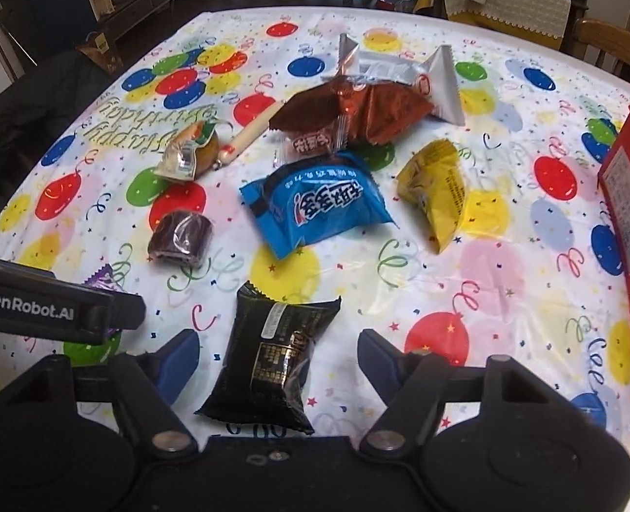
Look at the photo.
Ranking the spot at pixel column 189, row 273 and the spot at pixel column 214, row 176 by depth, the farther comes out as the spot at pixel column 214, row 176.
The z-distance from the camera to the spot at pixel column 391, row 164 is 25.5 cm.
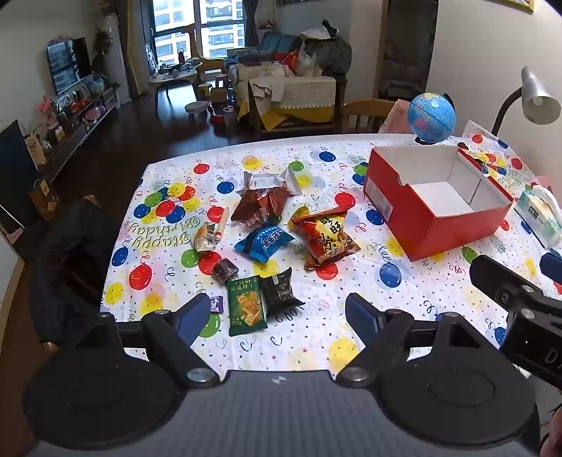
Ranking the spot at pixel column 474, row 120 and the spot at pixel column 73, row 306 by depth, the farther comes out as the spot at pixel column 474, row 120.
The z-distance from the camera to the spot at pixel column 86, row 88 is 265.8 cm.
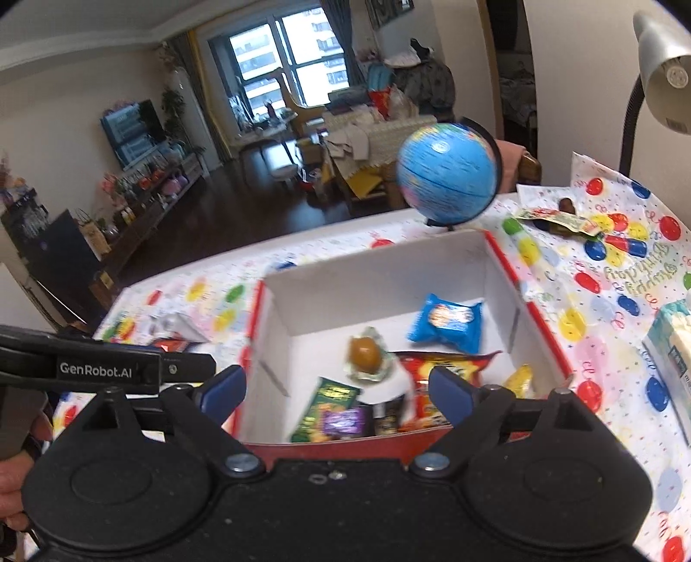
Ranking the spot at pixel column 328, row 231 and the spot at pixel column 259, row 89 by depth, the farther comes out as the spot at pixel column 259, row 89.
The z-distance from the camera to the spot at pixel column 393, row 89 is 193.7 cm.
